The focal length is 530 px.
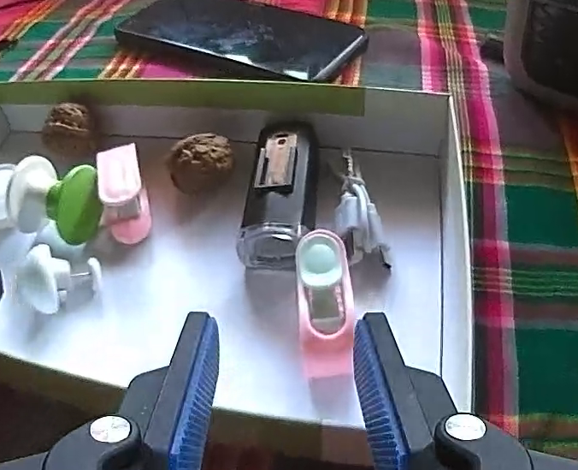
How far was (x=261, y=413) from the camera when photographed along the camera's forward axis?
0.13 metres

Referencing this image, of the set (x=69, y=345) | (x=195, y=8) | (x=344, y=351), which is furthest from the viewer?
(x=195, y=8)

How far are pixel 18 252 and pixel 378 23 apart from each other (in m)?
0.26

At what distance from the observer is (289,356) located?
6.95 inches

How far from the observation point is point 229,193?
228 millimetres

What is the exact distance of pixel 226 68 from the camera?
0.956ft

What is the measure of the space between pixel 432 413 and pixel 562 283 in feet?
0.43

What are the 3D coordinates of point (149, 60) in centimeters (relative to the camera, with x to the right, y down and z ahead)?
(-8.8, -10.9, 31.1)

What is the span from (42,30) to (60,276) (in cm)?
27.6

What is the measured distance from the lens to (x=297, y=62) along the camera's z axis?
0.921ft

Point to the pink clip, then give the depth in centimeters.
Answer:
(326, 307), 16.4 centimeters

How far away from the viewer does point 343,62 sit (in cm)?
28.5

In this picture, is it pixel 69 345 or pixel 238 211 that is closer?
pixel 69 345

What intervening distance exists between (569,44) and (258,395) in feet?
0.71

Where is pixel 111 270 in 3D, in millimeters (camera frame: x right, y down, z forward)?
(-71, 15, 204)

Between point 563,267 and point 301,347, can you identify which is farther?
point 563,267

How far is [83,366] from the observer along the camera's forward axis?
176 millimetres

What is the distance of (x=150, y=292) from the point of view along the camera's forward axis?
0.20m
